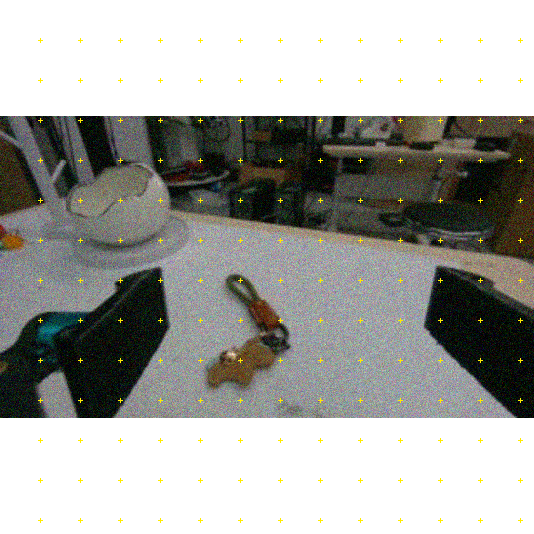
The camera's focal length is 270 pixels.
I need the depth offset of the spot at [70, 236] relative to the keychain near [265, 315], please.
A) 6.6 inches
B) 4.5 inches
A) 6.6 inches
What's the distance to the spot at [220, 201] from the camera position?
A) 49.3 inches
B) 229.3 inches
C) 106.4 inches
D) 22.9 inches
C) 106.4 inches
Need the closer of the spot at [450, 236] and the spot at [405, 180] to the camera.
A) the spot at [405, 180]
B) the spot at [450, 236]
B) the spot at [450, 236]
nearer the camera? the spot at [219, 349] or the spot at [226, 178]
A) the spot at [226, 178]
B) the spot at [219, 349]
B) the spot at [219, 349]
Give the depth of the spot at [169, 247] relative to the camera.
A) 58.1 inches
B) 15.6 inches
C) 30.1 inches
B) 15.6 inches
